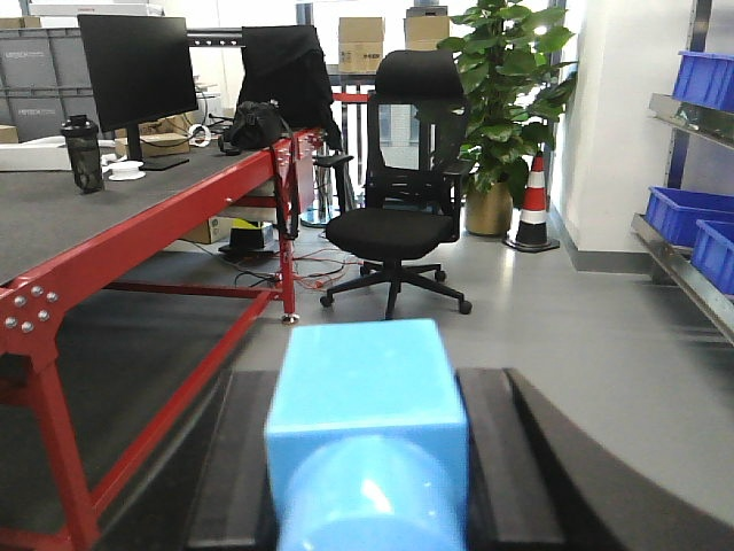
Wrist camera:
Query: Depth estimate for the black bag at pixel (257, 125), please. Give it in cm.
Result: About 203.0 cm from the camera.
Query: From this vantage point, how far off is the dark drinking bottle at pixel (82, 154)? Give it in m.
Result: It's 1.529 m away.
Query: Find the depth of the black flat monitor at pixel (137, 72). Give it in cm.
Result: About 171.0 cm.
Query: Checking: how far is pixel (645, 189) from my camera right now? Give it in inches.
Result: 99.9 in or so.
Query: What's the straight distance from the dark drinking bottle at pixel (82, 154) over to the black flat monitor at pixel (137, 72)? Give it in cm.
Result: Approximately 33.7 cm.
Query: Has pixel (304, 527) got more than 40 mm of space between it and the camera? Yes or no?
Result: yes
